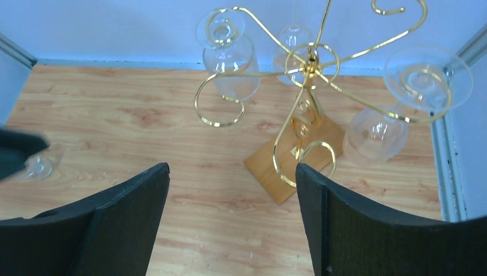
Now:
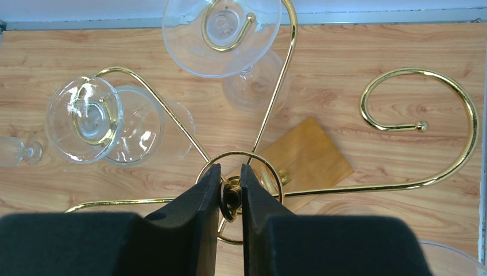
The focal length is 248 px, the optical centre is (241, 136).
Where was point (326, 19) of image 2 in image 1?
hidden
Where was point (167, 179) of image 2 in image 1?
[177, 192]
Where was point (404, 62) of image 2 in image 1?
[372, 102]
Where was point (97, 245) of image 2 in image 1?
on the gripper
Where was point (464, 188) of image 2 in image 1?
[428, 196]
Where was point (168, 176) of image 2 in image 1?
[178, 190]
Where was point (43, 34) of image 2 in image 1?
[73, 69]
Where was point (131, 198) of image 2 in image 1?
hidden
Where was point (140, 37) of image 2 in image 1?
[162, 75]
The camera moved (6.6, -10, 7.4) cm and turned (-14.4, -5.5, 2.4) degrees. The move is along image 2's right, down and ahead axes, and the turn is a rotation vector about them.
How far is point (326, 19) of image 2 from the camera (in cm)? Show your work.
Same point in image 1: hidden, so can't triangulate
Depth by eye ≈ 47.1 cm
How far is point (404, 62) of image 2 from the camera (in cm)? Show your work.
Same point in image 1: (372, 102)
Lens distortion: small
Corrected for the turn = (372, 102) rotated by (14.4, 5.5, -2.4) degrees = (413, 23)
Shift in y = 23 - 62 = -39 px
Pixels from centre = 23 - 136 = -113 px
Depth = (focal length * move down - pixels from centre * move ahead) / shift = (248 * (-10) - (-113) * 7.4) / (-39) = (-2480 - (-836.2)) / (-39) = -1643.8 / (-39) = 42.1 cm
